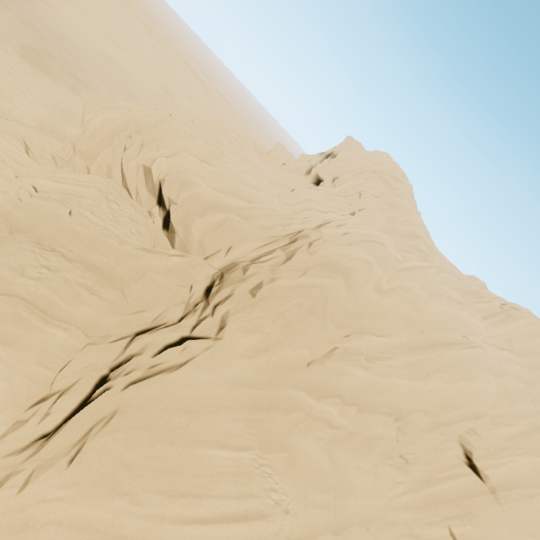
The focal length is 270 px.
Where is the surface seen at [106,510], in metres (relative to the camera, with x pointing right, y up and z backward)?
(-4.11, -6.05, -6.80)

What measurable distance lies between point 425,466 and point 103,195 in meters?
21.8

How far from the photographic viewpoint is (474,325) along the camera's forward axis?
14.4 meters

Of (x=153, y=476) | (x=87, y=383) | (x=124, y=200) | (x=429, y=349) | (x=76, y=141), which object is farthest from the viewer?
(x=76, y=141)

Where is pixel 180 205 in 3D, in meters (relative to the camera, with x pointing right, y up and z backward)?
(-4.57, 3.28, -13.73)

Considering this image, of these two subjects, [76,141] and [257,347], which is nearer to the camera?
[257,347]

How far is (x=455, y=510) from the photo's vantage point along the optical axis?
511 inches

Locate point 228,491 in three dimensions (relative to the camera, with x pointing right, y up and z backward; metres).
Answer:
(-1.20, -6.38, -7.77)

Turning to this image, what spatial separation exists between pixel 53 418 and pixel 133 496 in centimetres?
397

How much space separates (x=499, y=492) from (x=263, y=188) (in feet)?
62.9

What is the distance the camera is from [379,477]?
11500 millimetres

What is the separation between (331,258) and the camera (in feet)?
33.9

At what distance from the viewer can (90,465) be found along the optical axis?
707cm

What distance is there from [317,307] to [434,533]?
13158 mm

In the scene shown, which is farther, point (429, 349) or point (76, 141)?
point (76, 141)

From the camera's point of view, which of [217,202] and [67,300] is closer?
[67,300]

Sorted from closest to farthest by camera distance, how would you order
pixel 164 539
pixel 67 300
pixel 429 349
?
1. pixel 164 539
2. pixel 67 300
3. pixel 429 349

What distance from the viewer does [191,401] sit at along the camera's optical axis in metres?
8.56

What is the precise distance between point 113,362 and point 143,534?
17.9ft

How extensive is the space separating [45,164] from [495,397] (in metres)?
29.6

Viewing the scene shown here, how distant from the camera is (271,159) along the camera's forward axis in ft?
93.3

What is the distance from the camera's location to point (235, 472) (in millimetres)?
8180

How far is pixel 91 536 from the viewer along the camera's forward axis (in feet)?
21.6
